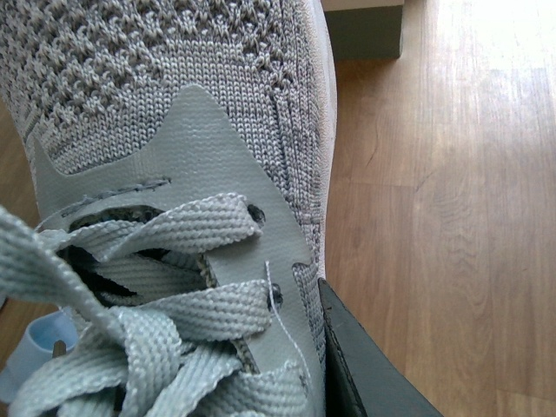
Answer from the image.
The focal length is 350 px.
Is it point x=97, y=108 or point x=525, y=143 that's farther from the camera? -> Point x=525, y=143.
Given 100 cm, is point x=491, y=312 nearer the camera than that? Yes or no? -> Yes.
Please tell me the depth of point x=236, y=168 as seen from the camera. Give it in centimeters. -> 7.2 cm.
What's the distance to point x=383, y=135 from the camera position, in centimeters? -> 59.5 cm.
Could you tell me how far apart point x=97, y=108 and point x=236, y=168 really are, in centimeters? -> 3.3 cm.
